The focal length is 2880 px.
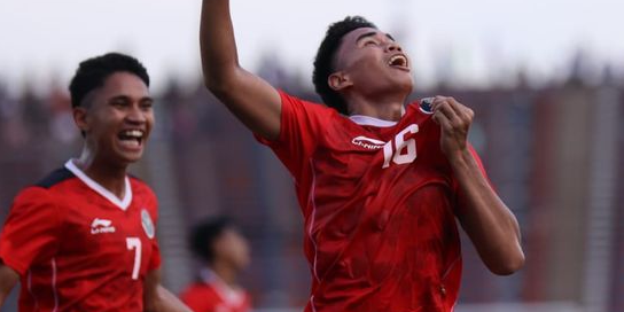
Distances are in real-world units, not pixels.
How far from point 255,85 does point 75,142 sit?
142ft

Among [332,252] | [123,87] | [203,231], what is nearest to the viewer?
[332,252]

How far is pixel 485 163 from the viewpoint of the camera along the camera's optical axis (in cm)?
5147

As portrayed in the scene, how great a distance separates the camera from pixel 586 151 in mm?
51104

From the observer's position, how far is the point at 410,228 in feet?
27.1

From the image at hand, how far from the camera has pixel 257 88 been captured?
8055 millimetres

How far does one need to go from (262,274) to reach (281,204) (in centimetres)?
404

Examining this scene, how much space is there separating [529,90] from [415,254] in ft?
151

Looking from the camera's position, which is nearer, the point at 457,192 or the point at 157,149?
the point at 457,192

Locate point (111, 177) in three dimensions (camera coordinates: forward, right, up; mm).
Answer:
(10456, -727, -77)

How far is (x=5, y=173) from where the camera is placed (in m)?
50.0

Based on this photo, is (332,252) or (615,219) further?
(615,219)

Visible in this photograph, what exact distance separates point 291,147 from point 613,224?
4029cm

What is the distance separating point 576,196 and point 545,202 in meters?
0.64

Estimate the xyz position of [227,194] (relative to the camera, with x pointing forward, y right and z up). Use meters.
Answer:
(50.00, -1.46, -0.67)

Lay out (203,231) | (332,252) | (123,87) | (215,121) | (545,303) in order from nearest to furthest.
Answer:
1. (332,252)
2. (123,87)
3. (203,231)
4. (545,303)
5. (215,121)

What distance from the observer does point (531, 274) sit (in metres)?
46.1

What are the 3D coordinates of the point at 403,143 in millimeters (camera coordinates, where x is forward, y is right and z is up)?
(8357, 265, 35)

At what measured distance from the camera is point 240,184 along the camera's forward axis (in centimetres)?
5059

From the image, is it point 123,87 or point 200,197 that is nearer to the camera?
point 123,87

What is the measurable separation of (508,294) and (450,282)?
37347 millimetres

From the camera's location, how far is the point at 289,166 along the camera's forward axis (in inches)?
338

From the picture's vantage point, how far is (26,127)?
52.0 m
